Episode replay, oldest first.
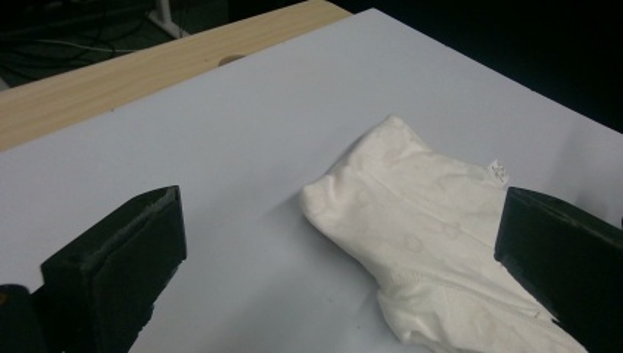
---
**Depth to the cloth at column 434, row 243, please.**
About 0.206 m.

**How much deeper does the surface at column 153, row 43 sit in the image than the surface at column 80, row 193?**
The gap is 1.269 m.

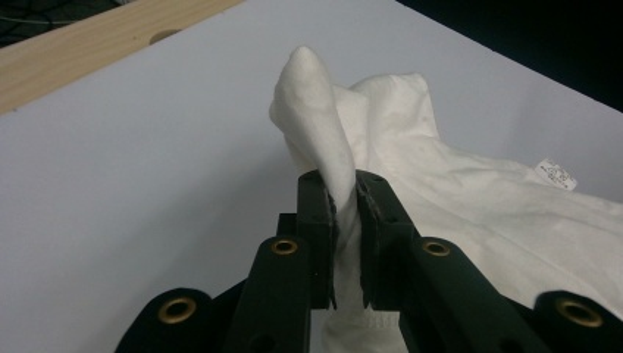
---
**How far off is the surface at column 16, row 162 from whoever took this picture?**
Around 0.196 m.

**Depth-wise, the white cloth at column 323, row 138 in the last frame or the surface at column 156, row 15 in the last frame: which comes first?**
Pretty sure it's the white cloth at column 323, row 138 in the last frame.

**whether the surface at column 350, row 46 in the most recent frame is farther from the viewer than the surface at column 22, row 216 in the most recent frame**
yep

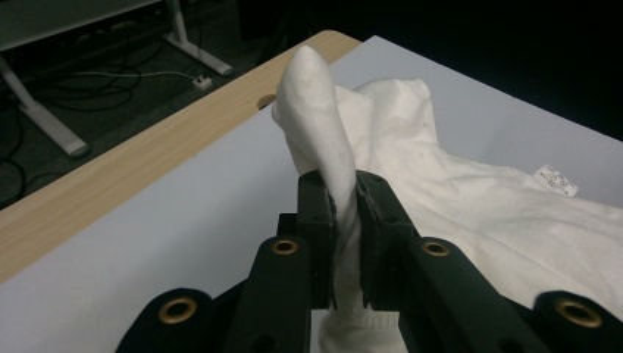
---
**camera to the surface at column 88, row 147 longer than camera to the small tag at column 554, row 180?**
yep

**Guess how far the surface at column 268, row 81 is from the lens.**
Depth: 0.494 m.

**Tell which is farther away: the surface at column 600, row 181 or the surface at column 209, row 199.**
That's the surface at column 600, row 181.

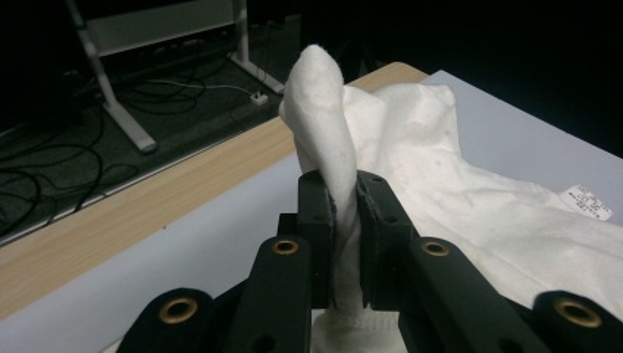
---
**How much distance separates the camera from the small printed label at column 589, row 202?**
The depth is 0.437 m.

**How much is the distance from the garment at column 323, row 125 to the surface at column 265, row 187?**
The distance is about 0.313 m.

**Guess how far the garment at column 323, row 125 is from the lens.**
Its depth is about 0.092 m.

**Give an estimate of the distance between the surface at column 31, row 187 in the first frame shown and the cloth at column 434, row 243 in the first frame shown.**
About 0.260 m, straight-line.

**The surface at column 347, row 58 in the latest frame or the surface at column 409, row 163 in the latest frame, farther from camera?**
The surface at column 347, row 58 in the latest frame.

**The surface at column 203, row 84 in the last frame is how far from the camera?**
1.695 m from the camera.

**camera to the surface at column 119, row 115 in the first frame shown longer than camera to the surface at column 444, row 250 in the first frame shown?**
yep

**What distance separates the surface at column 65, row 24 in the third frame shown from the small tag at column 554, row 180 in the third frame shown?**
Straight line: 1.673 m.

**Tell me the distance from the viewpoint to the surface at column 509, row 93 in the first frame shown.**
The surface at column 509, row 93 in the first frame shown sits about 0.386 m away.

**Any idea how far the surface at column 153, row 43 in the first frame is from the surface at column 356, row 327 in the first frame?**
approx 1.656 m

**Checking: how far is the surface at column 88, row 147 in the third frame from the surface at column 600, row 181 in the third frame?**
Somewhere around 1.470 m.

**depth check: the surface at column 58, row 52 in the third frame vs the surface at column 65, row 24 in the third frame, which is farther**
Looks like the surface at column 58, row 52 in the third frame.

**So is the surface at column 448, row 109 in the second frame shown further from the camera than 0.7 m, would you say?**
nope

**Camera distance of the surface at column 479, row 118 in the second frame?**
0.305 m or so.

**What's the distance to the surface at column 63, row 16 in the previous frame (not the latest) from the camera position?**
It's about 1.252 m away.

